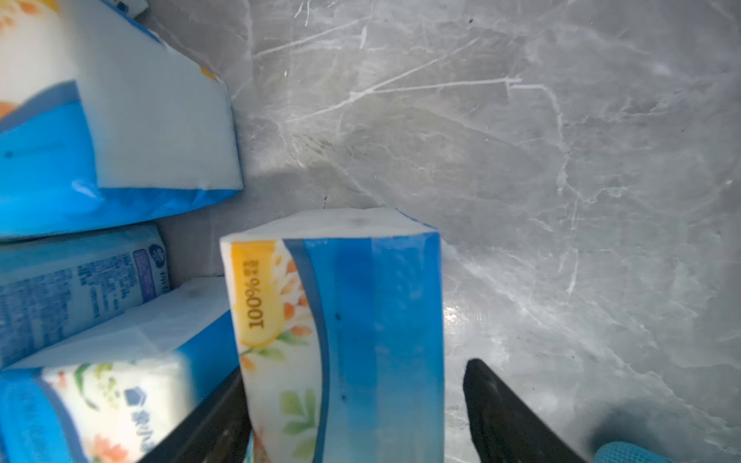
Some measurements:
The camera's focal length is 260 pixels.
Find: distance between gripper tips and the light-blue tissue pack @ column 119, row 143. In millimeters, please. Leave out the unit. 106
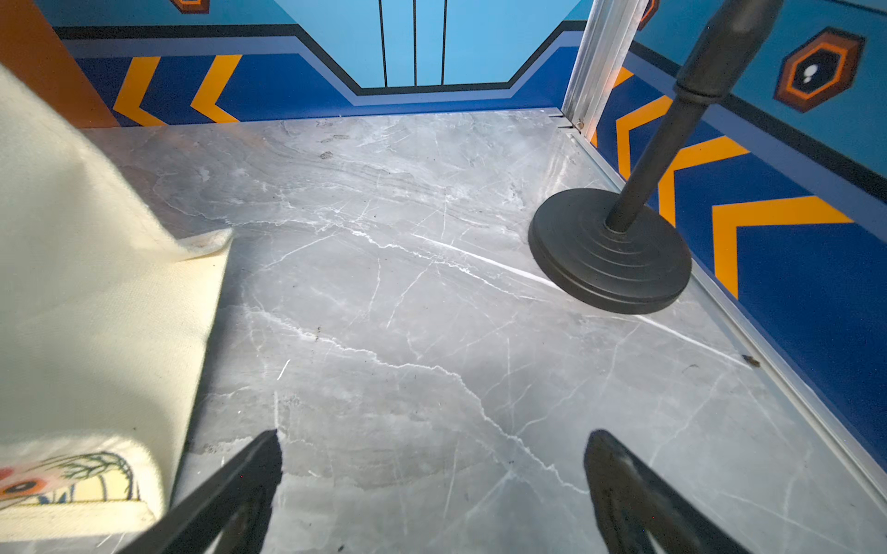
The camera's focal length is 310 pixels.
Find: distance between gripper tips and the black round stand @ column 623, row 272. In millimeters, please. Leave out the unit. 178
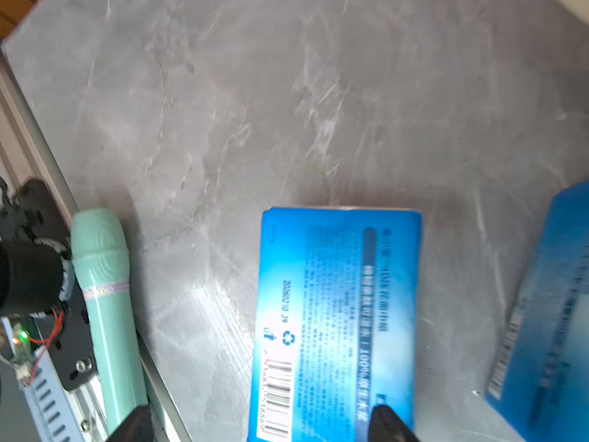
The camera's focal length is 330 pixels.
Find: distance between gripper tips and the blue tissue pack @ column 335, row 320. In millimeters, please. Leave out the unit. 91
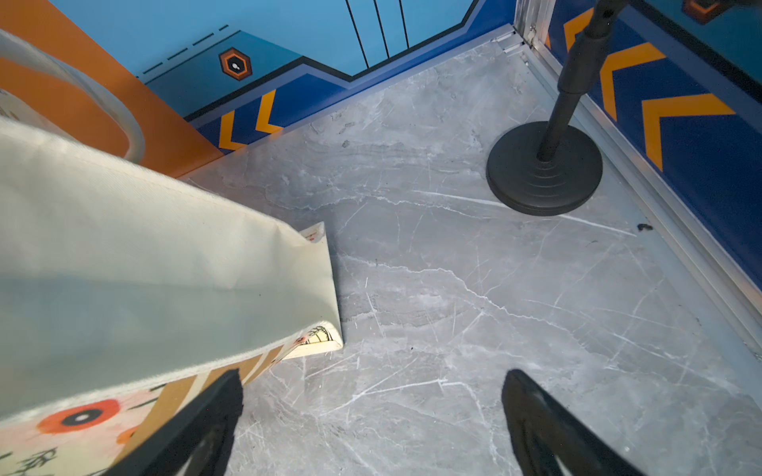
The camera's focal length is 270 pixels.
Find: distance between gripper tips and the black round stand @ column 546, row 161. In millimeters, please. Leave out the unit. 299
